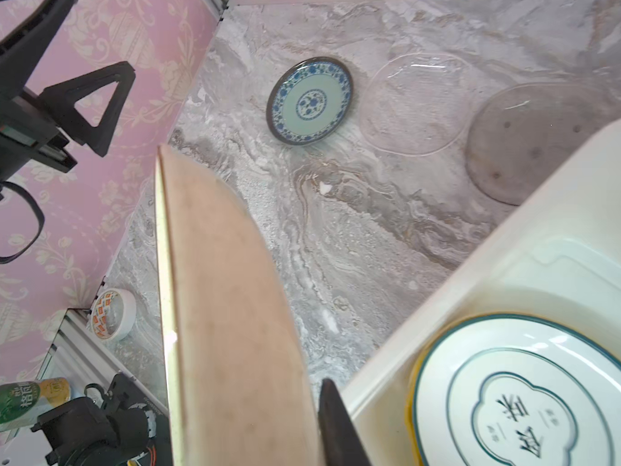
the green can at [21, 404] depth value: 46.6 centimeters
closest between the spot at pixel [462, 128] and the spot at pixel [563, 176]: the spot at pixel [563, 176]
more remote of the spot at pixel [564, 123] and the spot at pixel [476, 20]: the spot at pixel [476, 20]
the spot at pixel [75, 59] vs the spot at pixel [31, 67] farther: the spot at pixel [75, 59]
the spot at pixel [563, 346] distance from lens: 28.6 centimeters
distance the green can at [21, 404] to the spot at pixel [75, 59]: 54.8 centimeters
